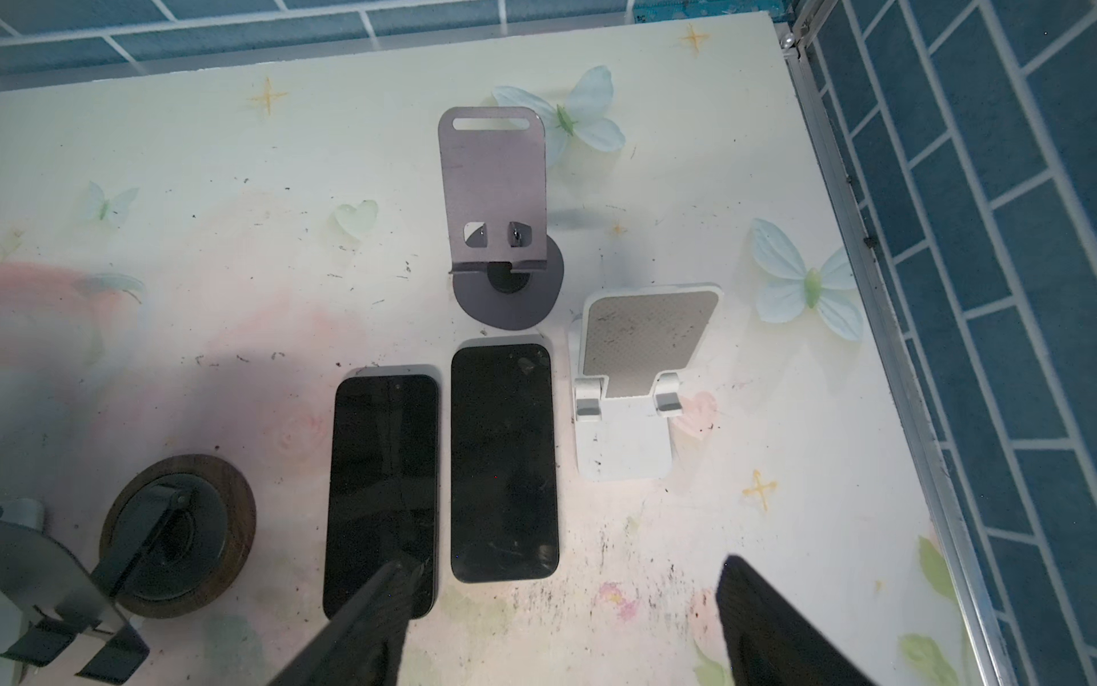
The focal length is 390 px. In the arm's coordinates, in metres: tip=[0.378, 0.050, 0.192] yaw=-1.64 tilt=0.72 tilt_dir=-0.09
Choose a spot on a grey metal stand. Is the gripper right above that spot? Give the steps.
Grey metal stand: pixel (492, 190)
Spot straight below the gripper: (549, 505)
Error right in the image ≈ -0.036 m
Error up in the image ≈ 0.170 m
Image right, in the arm's axes = (cos(yaw), sin(yaw)) = (cos(-1.64), sin(-1.64)) = (-0.069, -0.998)
Image up, in the arm's axes = (-sin(yaw), cos(yaw)) = (0.998, -0.069)
Move = error right * image right + error up * image up = -0.036 * (-0.069, -0.998) + 0.170 * (0.998, -0.069) = (0.172, 0.024) m
Goal = tip + move = (0.378, 0.050) + (0.172, 0.024) = (0.550, 0.074) m
Distance to move = sqrt(0.172^2 + 0.024^2) = 0.174 m
Lined up (within 0.02 m)? 0.174 >= 0.02, so no
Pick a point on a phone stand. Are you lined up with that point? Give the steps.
Phone stand: pixel (173, 528)
Spot straight below the gripper: (549, 505)
Error right in the image ≈ -0.241 m
Error up in the image ≈ -0.014 m
Image right, in the arm's axes = (cos(yaw), sin(yaw)) = (cos(-1.64), sin(-1.64)) = (-0.069, -0.998)
Image up, in the arm's axes = (-sin(yaw), cos(yaw)) = (0.998, -0.069)
Move = error right * image right + error up * image up = -0.241 * (-0.069, -0.998) + (-0.014) * (0.998, -0.069) = (0.003, 0.241) m
Goal = tip + move = (0.378, 0.050) + (0.003, 0.241) = (0.381, 0.291) m
Distance to move = sqrt(0.003^2 + 0.241^2) = 0.241 m
Lined up (within 0.02 m)? 0.241 >= 0.02, so no
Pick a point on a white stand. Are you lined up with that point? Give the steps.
White stand: pixel (641, 357)
Spot straight below the gripper: (549, 505)
Error right in the image ≈ 0.050 m
Error up in the image ≈ 0.080 m
Image right, in the arm's axes = (cos(yaw), sin(yaw)) = (cos(-1.64), sin(-1.64)) = (-0.069, -0.998)
Image up, in the arm's axes = (-sin(yaw), cos(yaw)) = (0.998, -0.069)
Move = error right * image right + error up * image up = 0.050 * (-0.069, -0.998) + 0.080 * (0.998, -0.069) = (0.076, -0.055) m
Goal = tip + move = (0.378, 0.050) + (0.076, -0.055) = (0.454, -0.005) m
Distance to move = sqrt(0.076^2 + (-0.055)^2) = 0.094 m
Lined up (within 0.02 m)? 0.094 >= 0.02, so no
